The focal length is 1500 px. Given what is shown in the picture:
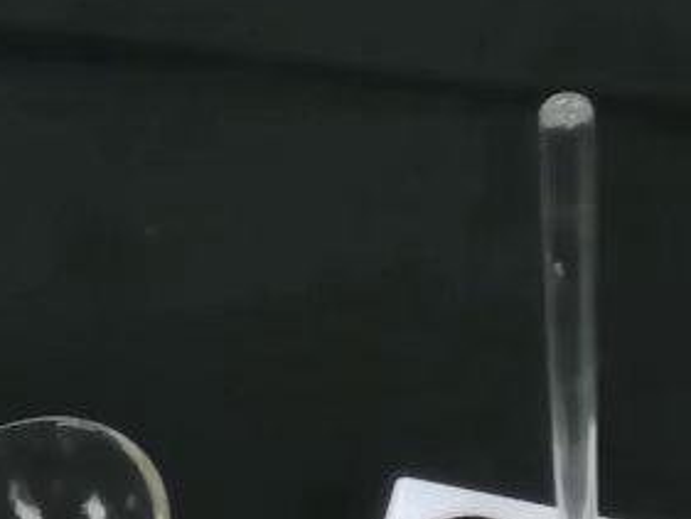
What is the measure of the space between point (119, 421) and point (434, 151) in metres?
0.162

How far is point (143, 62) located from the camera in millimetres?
611

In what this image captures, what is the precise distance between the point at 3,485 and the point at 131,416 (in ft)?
0.370

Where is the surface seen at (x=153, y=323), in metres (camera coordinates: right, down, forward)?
(-0.067, 0.022, 0.518)

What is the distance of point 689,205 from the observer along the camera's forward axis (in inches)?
21.27

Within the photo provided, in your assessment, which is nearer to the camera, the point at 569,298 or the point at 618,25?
the point at 569,298

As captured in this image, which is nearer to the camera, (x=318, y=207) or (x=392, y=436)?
(x=392, y=436)

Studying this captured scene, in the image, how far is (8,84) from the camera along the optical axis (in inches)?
23.90

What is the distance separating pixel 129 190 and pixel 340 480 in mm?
154

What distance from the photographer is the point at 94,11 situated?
63.5cm

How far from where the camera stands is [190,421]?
0.490 m

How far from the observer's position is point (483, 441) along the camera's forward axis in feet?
1.569

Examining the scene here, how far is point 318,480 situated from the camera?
472 mm

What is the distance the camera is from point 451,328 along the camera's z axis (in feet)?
1.672

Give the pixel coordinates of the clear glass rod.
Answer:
(571, 370)

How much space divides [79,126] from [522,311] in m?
0.194

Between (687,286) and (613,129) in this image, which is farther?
(613,129)

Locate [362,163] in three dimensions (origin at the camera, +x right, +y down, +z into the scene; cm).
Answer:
(0.6, -3.6, 56.4)
